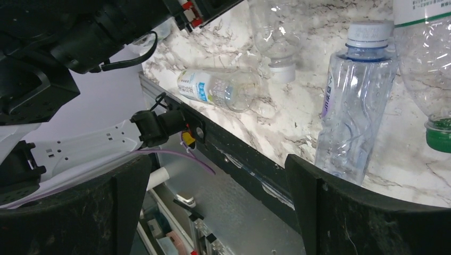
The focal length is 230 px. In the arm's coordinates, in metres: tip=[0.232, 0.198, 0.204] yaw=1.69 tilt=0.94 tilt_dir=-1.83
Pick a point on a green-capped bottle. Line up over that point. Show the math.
Green-capped bottle: pixel (436, 136)
Going straight down, the gripper lands at: (331, 99)
Gap right in the image: about 0.083 m
Gap up in the image: about -0.004 m
Image right, in the arm's axes = (cos(yaw), sin(yaw)) = (cos(1.69), sin(1.69)) = (-0.119, 0.993)
Image up, in the arm's axes = (-sin(yaw), cos(yaw)) = (-0.993, -0.119)
Move = gap right * image right + gap up * image up = 0.083 * (-0.119, 0.993) + (-0.004) * (-0.993, -0.119) = (-0.006, 0.083) m
Goal = tip + move = (0.232, 0.198) + (-0.006, 0.083) = (0.226, 0.281) m
Distance to move = sqrt((-0.006)^2 + 0.083^2) = 0.083 m
Lined up before the move (within 0.02 m)? 0.083 >= 0.02, so no
